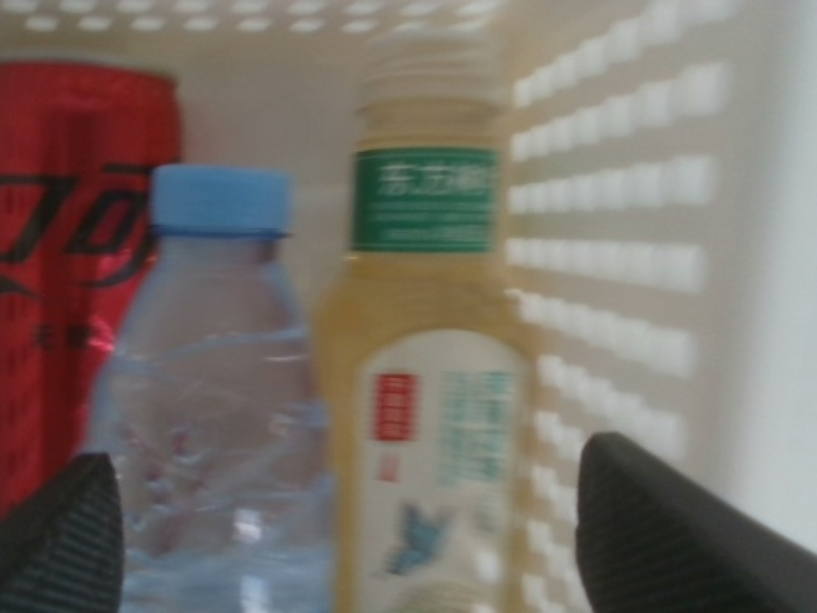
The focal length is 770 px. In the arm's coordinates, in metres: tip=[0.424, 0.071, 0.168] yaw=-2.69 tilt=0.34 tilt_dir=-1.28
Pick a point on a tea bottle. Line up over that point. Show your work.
Tea bottle: pixel (428, 375)
Going straight down, the gripper lands at: (333, 421)
Error right in the image ≈ 0.025 m
Error up in the image ≈ 0.010 m
Image right, in the arm's axes = (cos(yaw), sin(yaw)) = (cos(-2.69), sin(-2.69)) = (-0.900, -0.436)
Image up, in the arm's axes = (-sin(yaw), cos(yaw)) = (0.436, -0.900)
Move = error right · image right + error up · image up = 0.025 · (-0.900, -0.436) + 0.010 · (0.436, -0.900) = (-0.018, -0.020) m
New position = tip + move = (0.424, 0.071) + (-0.018, -0.020) = (0.406, 0.051) m
Length of the move = √((-0.018)² + (-0.020)²) = 0.027 m
Lined up before the move (within 0.02 m)? 0.027 ≥ 0.02, so no
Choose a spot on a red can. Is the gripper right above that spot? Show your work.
Red can: pixel (68, 239)
Going straight down, the gripper lands at: (333, 421)
Error right in the image ≈ -0.069 m
Error up in the image ≈ 0.049 m
Image right, in the arm's axes = (cos(yaw), sin(yaw)) = (cos(-2.69), sin(-2.69)) = (-0.900, -0.436)
Image up, in the arm's axes = (-sin(yaw), cos(yaw)) = (0.436, -0.900)
Move = error right · image right + error up · image up = -0.069 · (-0.900, -0.436) + 0.049 · (0.436, -0.900) = (0.083, -0.014) m
New position = tip + move = (0.424, 0.071) + (0.083, -0.014) = (0.507, 0.057) m
Length of the move = √(0.083² + (-0.014)²) = 0.084 m
Lined up (within 0.02 m)? 0.084 ≥ 0.02, so no
